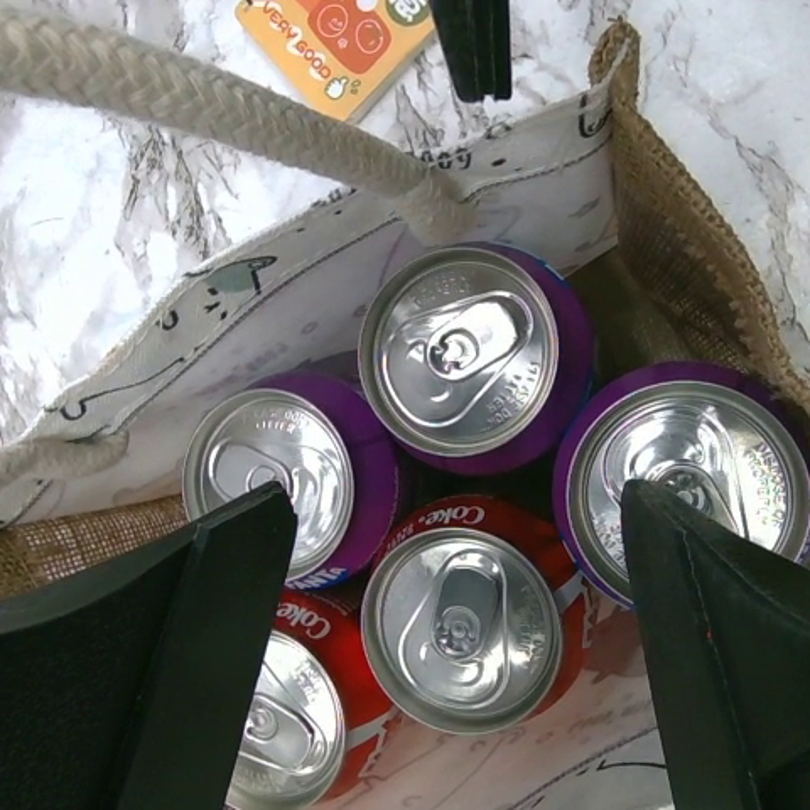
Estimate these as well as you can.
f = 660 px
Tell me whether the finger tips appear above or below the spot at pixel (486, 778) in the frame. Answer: above
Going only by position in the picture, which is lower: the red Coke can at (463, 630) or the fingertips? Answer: the red Coke can at (463, 630)
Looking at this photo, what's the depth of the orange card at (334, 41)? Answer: 29.2 cm
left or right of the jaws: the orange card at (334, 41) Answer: left
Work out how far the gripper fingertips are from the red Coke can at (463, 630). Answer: 4.2 cm
